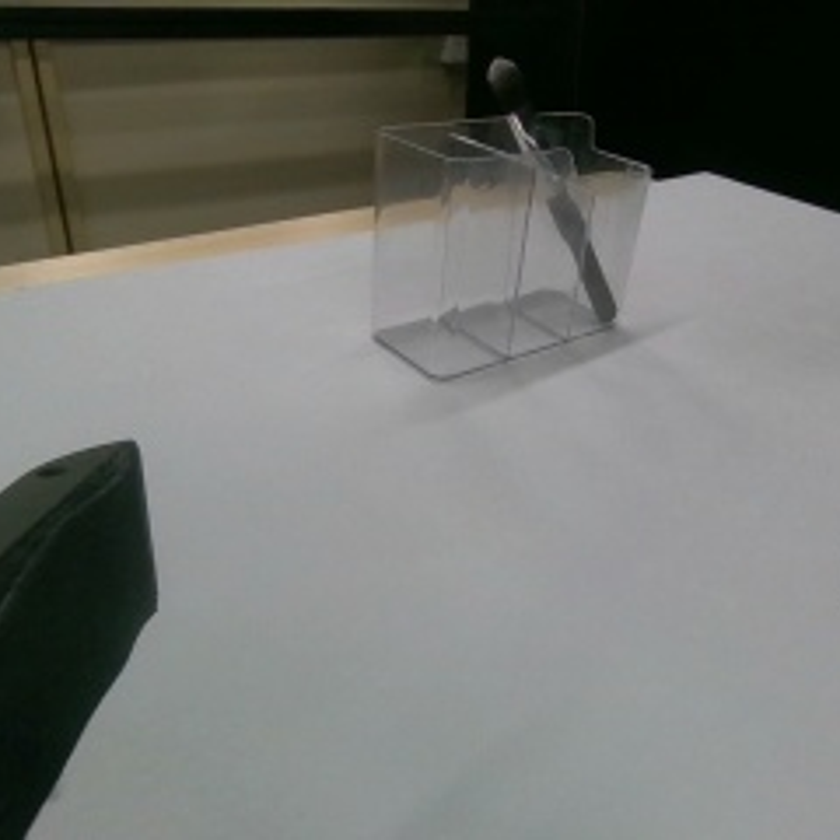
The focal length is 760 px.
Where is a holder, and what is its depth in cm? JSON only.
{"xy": [509, 246], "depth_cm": 33.3}
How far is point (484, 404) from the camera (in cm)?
33.7
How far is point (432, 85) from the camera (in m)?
1.75
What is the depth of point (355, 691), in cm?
20.6
